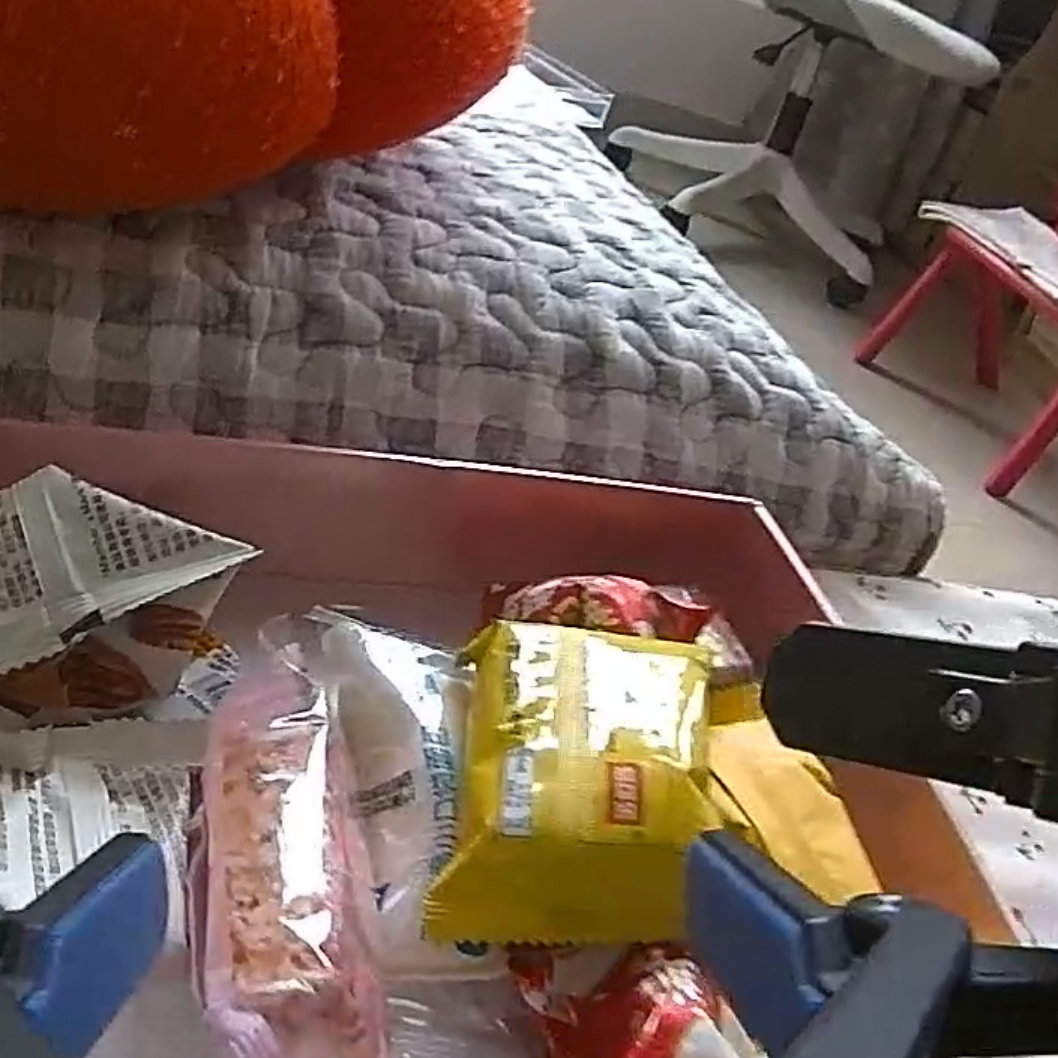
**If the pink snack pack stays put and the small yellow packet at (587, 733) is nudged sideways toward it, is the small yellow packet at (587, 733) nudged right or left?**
left

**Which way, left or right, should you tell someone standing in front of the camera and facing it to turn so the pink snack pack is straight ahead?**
right

